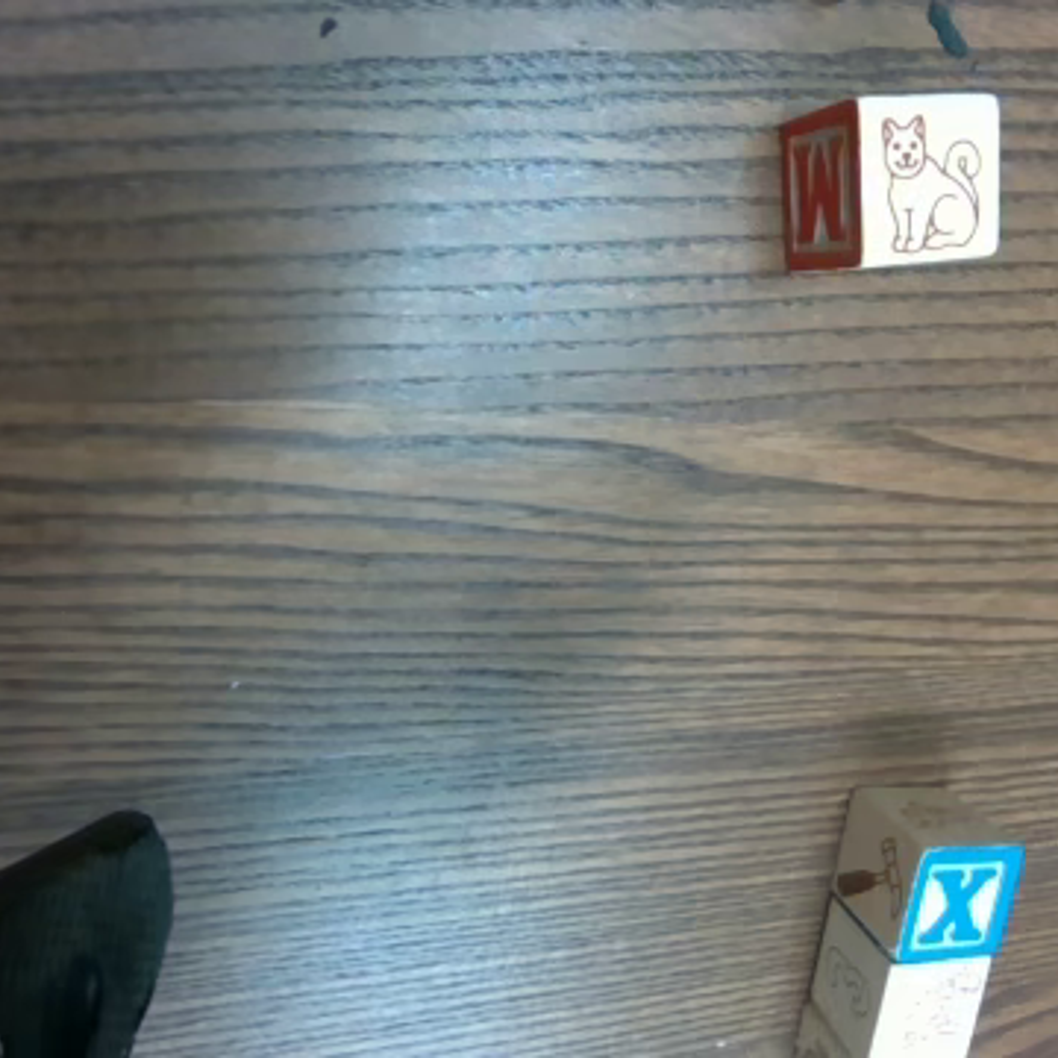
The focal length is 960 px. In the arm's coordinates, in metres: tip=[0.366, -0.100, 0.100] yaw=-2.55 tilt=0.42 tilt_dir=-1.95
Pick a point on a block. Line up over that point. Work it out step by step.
Block: at (889, 157)
Going straight down, the gripper lands at: (469, 585)
Error right in the picture ~ 0.072 m
Error up in the picture ~ 0.083 m
Picture right, in the arm's axes = (cos(yaw), sin(yaw)) = (cos(-2.55), sin(-2.55)) = (-0.830, -0.558)
Picture up, in the arm's axes = (-sin(yaw), cos(yaw)) = (0.558, -0.830)
Move = error right * picture right + error up * picture up = 0.072 * (-0.830, -0.558) + 0.083 * (0.558, -0.830) = (-0.013, -0.109) m
New position = tip + move = (0.366, -0.100) + (-0.013, -0.109) = (0.353, -0.209) m
Length of the move = sqrt((-0.013)**2 + (-0.109)**2) = 0.110 m
Lined up before moving (within 0.02 m)? 0.110 >= 0.02, so no
